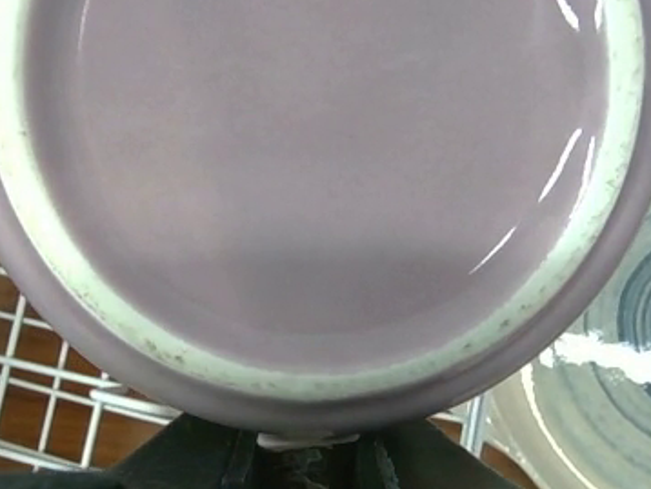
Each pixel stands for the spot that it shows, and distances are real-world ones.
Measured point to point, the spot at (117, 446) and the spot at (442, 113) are 28.7 centimeters apart.
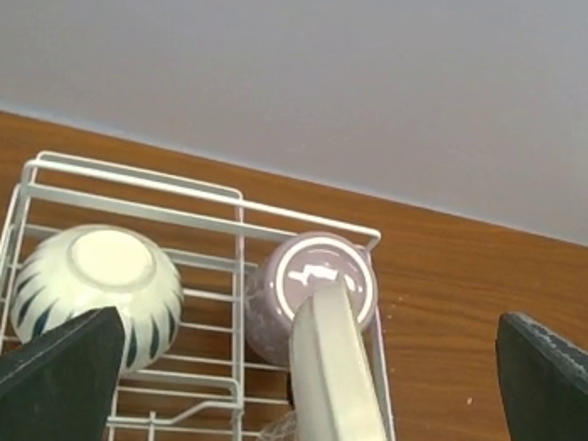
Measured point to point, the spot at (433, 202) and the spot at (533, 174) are 11.4 centimeters apart.
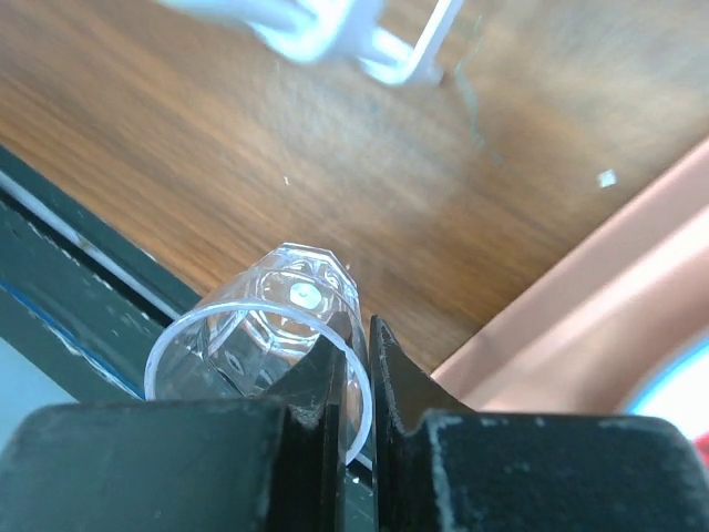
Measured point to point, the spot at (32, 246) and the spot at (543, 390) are 31.4 centimeters apart.
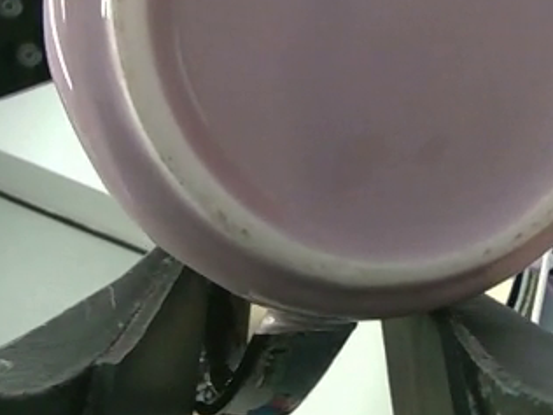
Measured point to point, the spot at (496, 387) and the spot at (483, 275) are 3.6 centimeters apart.
